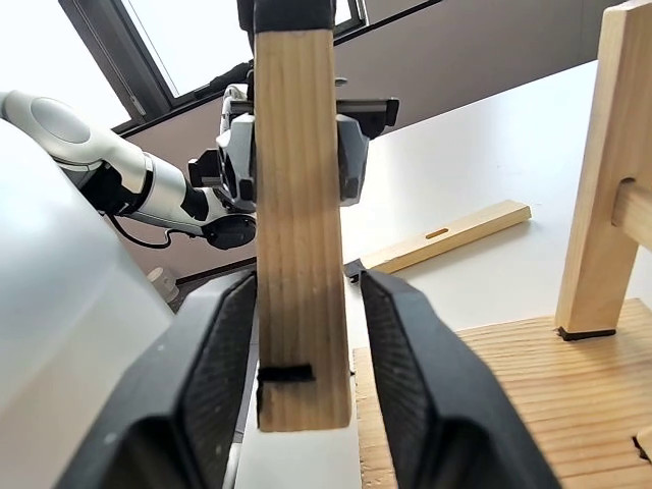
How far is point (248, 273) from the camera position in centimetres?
9.7

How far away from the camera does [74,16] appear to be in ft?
3.666

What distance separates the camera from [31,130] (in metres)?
0.254

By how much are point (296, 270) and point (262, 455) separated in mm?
243

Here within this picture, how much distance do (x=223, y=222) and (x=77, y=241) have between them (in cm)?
23.9

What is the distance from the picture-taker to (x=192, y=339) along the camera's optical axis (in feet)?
0.209

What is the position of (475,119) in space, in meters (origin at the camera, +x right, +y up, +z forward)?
(0.327, 0.300, 0.653)

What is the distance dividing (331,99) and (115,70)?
1.548 meters

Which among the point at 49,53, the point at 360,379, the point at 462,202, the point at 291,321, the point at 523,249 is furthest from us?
the point at 49,53

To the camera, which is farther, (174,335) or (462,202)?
(462,202)

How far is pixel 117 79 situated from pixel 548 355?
1622mm

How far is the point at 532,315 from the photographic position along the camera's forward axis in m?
0.285

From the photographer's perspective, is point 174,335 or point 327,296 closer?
point 174,335

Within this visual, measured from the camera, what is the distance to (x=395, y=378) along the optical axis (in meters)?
0.072

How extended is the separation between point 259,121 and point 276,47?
0.097 feet

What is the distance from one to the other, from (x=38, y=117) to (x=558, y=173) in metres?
0.592

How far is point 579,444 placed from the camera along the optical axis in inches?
7.28

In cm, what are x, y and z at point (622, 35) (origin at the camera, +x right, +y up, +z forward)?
(14.8, 11.1, 14.5)

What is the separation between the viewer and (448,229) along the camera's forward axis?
0.391 meters

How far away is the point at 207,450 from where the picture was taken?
0.199 feet

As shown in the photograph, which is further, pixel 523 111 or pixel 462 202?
pixel 523 111

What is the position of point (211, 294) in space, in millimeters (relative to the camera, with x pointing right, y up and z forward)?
(-27, -8, 77)

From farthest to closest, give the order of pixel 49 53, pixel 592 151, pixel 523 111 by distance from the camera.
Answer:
pixel 49 53 > pixel 523 111 > pixel 592 151
